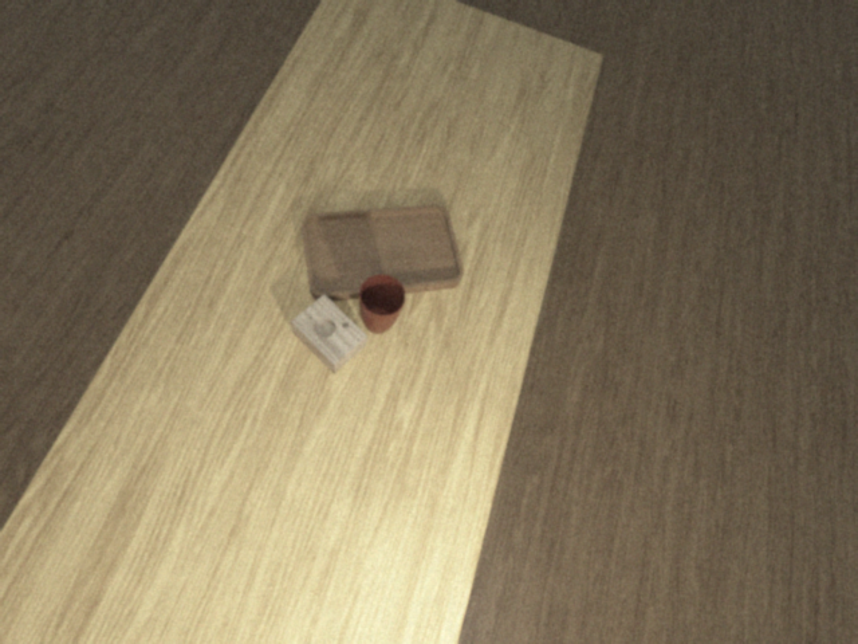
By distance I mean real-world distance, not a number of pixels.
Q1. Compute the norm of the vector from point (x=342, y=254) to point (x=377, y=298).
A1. Around 110 millimetres.

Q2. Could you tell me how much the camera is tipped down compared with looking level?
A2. Around 65°.

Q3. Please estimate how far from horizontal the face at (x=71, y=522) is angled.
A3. Around 0°.

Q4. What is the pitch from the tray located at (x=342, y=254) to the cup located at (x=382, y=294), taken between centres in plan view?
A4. Around 126 millimetres.

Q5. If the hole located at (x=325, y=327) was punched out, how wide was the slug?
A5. Around 32 millimetres.

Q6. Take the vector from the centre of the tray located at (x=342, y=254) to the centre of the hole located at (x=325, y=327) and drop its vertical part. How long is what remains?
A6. Around 181 millimetres.

